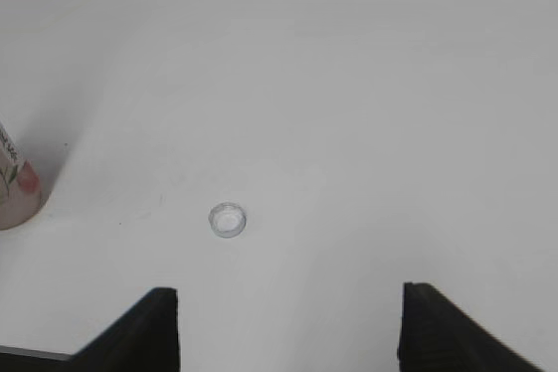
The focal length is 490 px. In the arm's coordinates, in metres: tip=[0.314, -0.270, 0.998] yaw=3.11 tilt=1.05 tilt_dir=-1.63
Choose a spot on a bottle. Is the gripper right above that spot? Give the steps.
Bottle: pixel (8, 184)
Spot straight below the gripper: below the image
Gap right in the image ≈ -0.216 m
Gap up in the image ≈ 0.211 m
Image right, in the arm's axes = (cos(yaw), sin(yaw)) = (cos(3.11), sin(3.11)) = (-1.000, 0.032)
Image up, in the arm's axes = (-sin(yaw), cos(yaw)) = (-0.032, -1.000)
Move = gap right · image right + gap up · image up = -0.216 · (-1.000, 0.032) + 0.211 · (-0.032, -1.000) = (0.209, -0.218) m
New position = tip + move = (0.314, -0.270) + (0.209, -0.218) = (0.523, -0.488) m
Distance to move = √(0.209² + (-0.218)²) = 0.302 m
Lined up (within 0.02 m)? 0.302 ≥ 0.02, so no
